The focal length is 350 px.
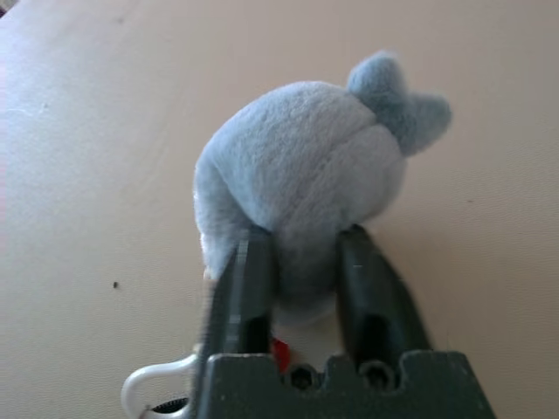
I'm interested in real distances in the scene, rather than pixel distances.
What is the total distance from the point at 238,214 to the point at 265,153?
2.3cm

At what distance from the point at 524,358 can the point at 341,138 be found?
0.299 feet

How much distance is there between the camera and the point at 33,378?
0.17 m

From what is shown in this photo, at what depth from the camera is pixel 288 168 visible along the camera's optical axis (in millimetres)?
100

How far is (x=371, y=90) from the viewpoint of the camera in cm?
10.6

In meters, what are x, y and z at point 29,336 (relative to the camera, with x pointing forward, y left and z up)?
(0.187, 0.135, -0.070)

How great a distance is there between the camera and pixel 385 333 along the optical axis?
7.5 cm

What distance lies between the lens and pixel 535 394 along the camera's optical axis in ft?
0.34

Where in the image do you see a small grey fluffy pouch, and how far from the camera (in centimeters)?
(297, 174), 10.0 centimeters

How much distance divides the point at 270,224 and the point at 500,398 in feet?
0.29

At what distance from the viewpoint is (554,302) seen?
11.2 centimetres

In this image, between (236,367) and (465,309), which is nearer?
(236,367)

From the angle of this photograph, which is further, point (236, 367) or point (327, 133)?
point (327, 133)

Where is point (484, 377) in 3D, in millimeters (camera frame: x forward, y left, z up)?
(109, -67, -54)

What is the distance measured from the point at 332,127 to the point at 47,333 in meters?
0.19

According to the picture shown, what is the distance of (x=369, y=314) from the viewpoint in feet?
0.25

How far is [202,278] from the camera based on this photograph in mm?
169
